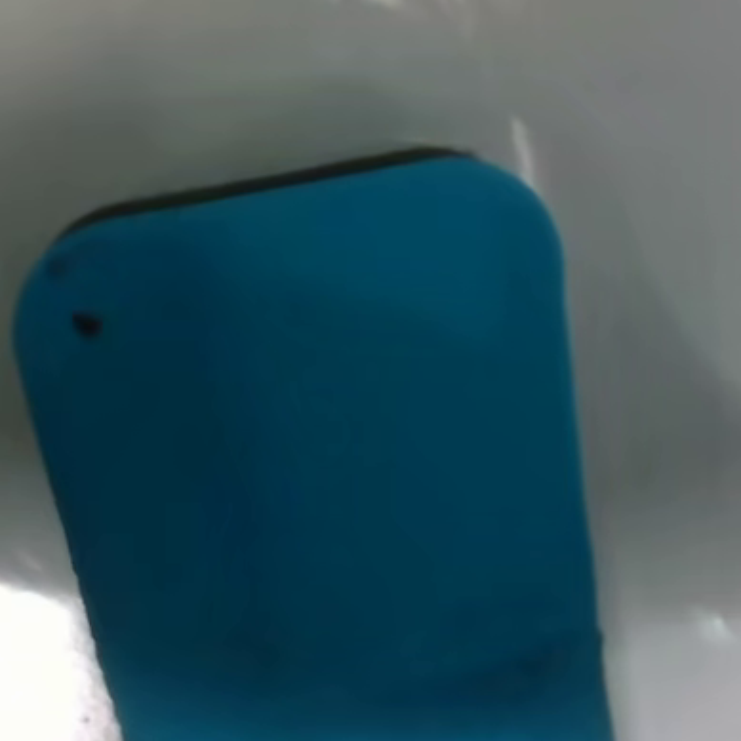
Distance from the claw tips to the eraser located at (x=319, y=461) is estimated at 1 inch.
